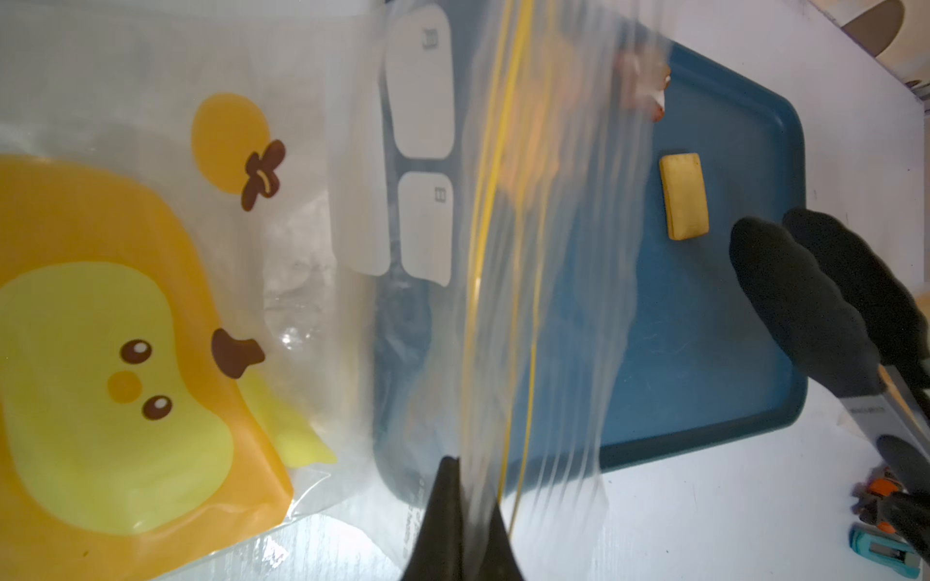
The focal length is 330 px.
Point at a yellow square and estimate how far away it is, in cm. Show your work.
Pixel: (683, 176)
Opposite edges: (679, 154), (690, 237)
Apparent size = sqrt((690 - 679)^2 + (237 - 154)^2) = 84 px
True size ≈ 5.5 cm
Depth = focal length * true size / apparent size = 330 * 5.5 / 84 = 21.6 cm
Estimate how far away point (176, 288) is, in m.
0.113
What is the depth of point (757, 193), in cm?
27.8
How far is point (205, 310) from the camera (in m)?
0.119
